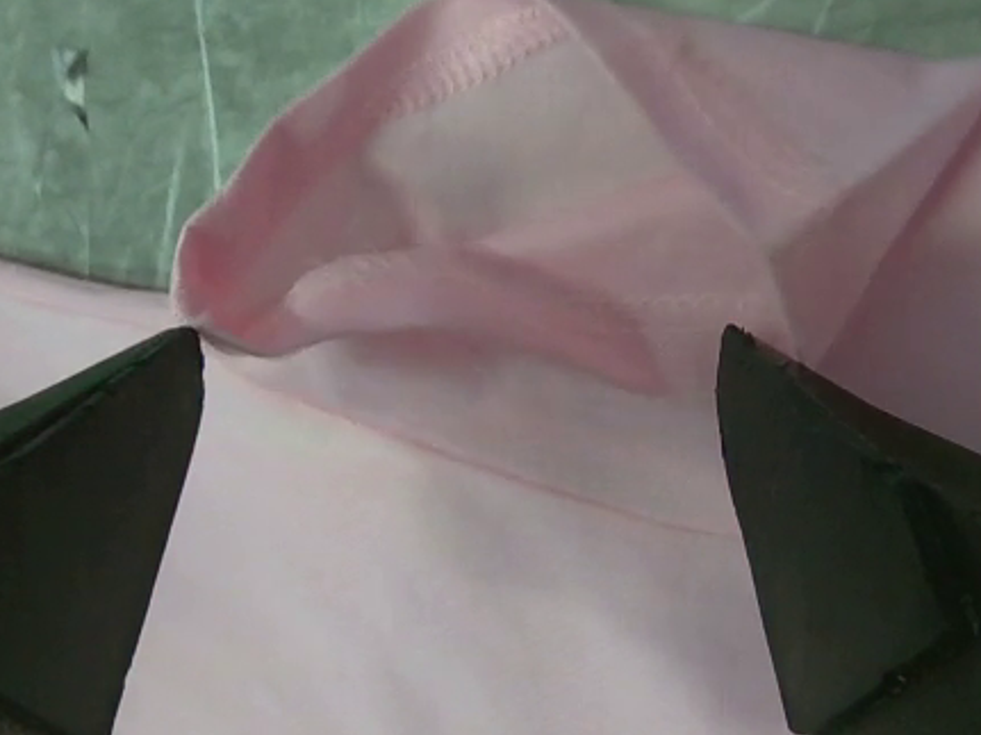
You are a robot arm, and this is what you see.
Input: Can you tell me the distance from the gripper's fingers to the pink cloth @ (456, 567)?
(A) 0.036 metres
(B) 0.066 metres
Output: (B) 0.066 metres
